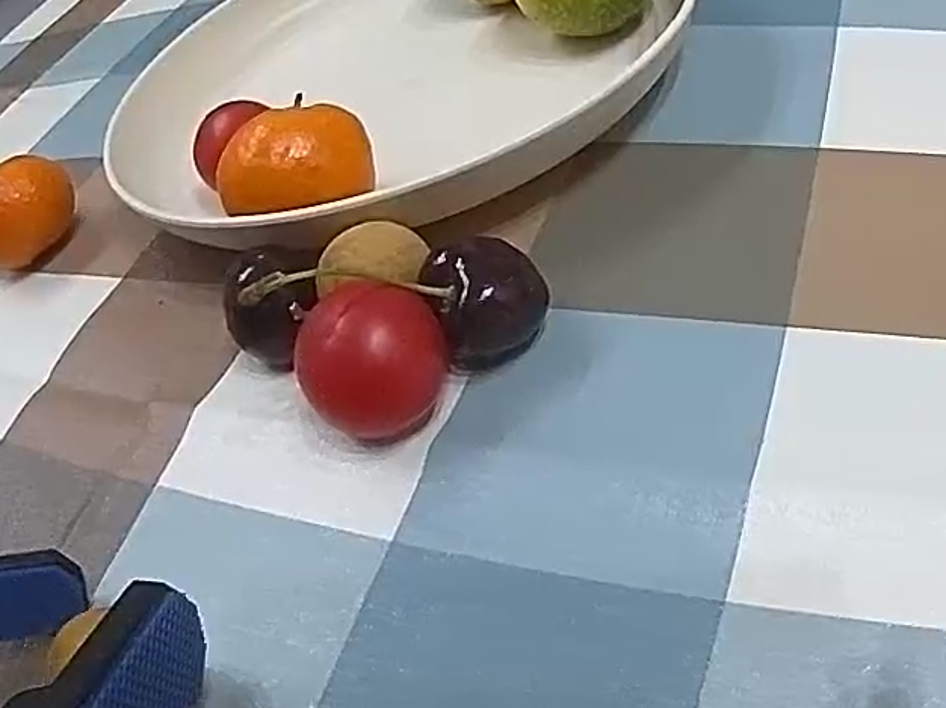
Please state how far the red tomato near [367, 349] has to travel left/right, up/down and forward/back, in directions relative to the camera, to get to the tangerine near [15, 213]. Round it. left 6 inches, up 2 inches, forward 3 inches
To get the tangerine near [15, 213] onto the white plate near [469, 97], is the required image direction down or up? up
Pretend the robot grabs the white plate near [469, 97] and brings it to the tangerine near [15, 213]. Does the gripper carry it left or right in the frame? left
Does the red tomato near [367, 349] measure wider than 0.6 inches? yes
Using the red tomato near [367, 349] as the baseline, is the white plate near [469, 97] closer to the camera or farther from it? farther
